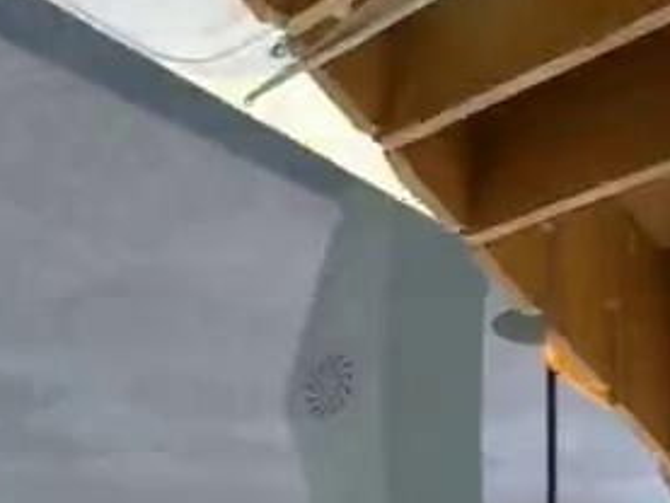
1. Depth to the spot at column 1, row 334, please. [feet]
9.4
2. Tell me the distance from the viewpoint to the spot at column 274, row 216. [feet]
7.0
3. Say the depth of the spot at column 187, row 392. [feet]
10.8
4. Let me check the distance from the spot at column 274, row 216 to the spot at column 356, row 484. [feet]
3.1
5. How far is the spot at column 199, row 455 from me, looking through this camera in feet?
13.3
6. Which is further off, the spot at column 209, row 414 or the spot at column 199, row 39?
spot at column 209, row 414
